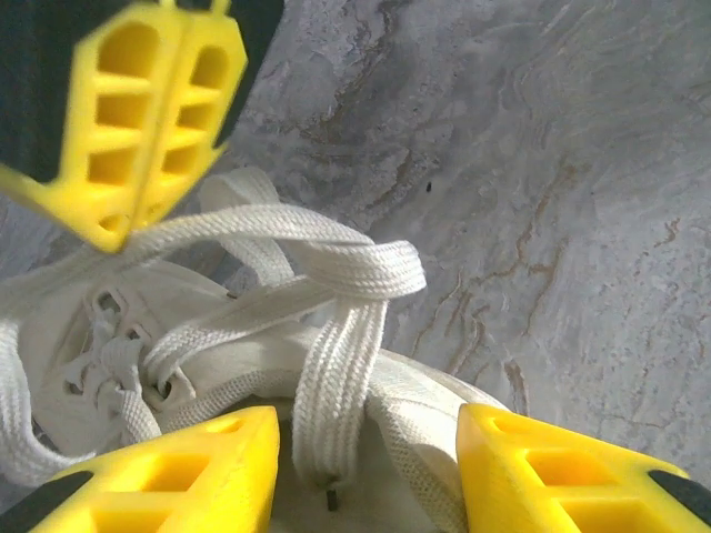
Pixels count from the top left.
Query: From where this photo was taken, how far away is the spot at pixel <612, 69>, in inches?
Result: approx. 8.5 in
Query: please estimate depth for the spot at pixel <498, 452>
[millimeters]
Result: approx. 69 mm
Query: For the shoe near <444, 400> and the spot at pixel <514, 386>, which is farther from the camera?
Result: the spot at pixel <514, 386>
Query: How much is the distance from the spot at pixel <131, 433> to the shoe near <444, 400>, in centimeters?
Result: approx. 8.8 cm
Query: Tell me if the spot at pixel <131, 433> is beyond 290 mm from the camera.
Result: no
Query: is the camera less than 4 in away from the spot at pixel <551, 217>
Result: no
